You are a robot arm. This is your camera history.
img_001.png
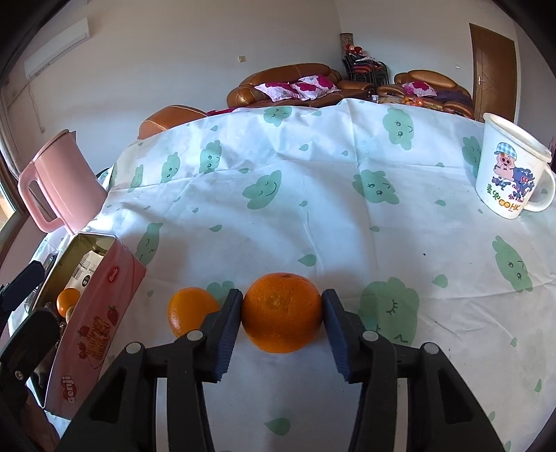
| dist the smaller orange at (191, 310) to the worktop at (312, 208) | 13 cm |
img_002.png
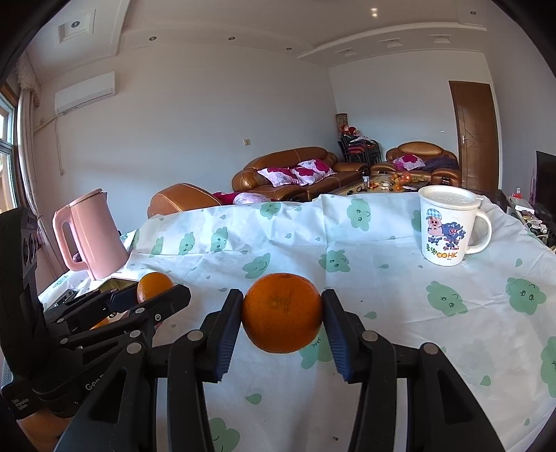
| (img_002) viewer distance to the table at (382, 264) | 28 cm |
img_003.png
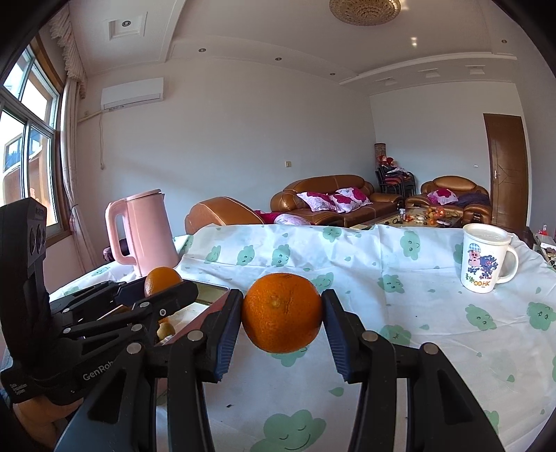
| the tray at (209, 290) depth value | 32 cm |
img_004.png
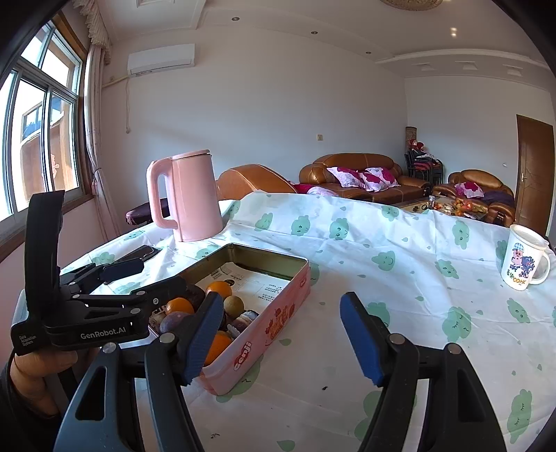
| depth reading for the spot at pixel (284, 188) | 140 cm |
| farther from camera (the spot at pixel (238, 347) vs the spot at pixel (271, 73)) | The spot at pixel (271, 73) |
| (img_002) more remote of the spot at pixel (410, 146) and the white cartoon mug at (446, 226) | The spot at pixel (410, 146) |
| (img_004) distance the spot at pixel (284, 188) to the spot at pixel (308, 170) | 145 cm |
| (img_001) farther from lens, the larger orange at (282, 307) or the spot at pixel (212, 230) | The spot at pixel (212, 230) |
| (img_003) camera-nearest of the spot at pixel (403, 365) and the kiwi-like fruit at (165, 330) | The spot at pixel (403, 365) |
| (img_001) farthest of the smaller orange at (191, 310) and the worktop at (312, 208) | The worktop |
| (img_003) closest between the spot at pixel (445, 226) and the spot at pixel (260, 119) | The spot at pixel (445, 226) |
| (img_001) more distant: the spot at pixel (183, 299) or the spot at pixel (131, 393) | The spot at pixel (183, 299) |
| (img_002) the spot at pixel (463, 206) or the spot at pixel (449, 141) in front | The spot at pixel (463, 206) |
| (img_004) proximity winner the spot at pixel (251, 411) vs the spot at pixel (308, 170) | The spot at pixel (251, 411) |
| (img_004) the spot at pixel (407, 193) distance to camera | 259 cm |
